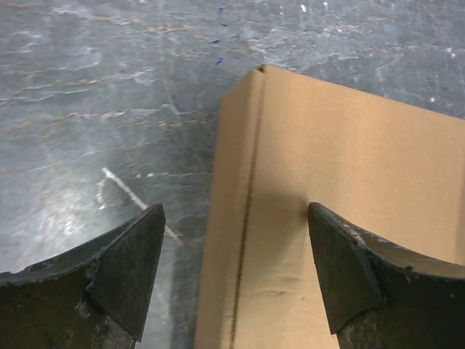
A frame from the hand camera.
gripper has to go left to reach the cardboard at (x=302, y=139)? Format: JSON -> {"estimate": false}
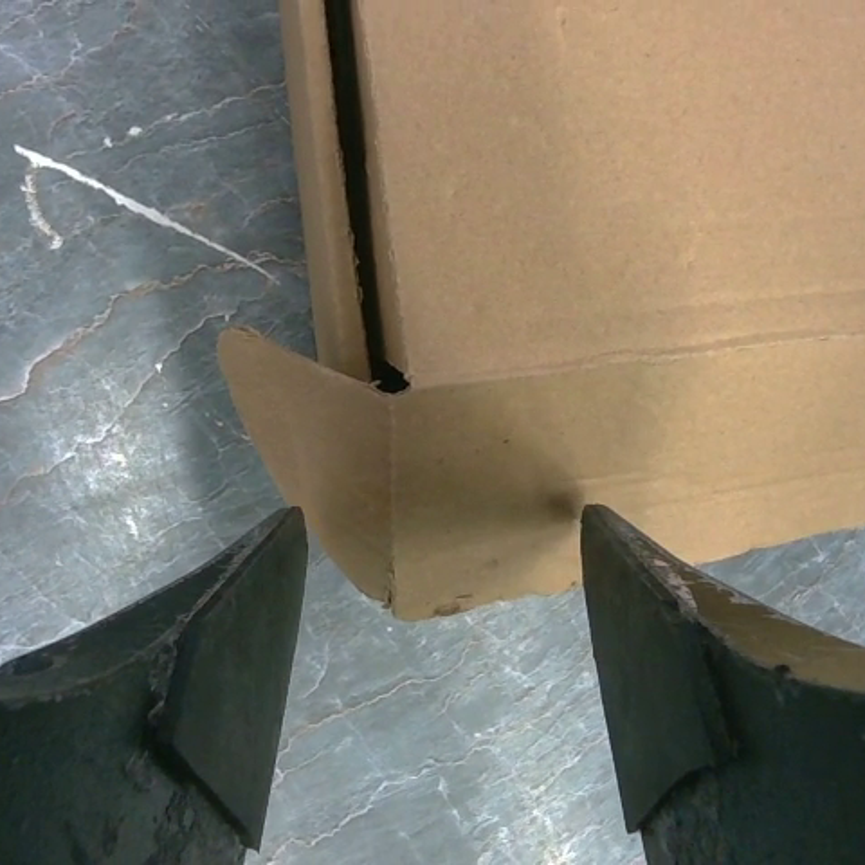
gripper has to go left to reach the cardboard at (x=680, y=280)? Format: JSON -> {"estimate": false}
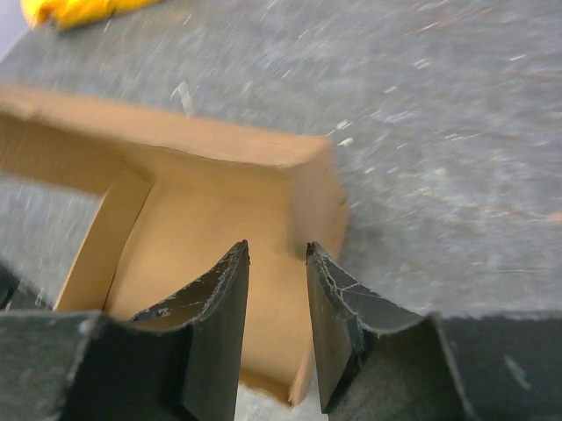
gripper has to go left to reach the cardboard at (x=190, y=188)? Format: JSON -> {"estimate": true}
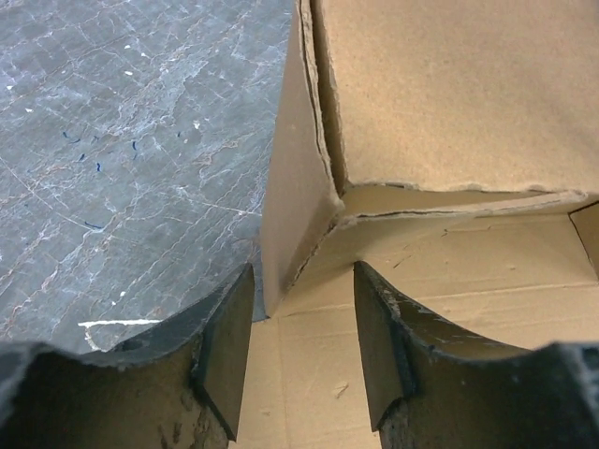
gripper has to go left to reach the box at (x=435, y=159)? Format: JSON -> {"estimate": false}
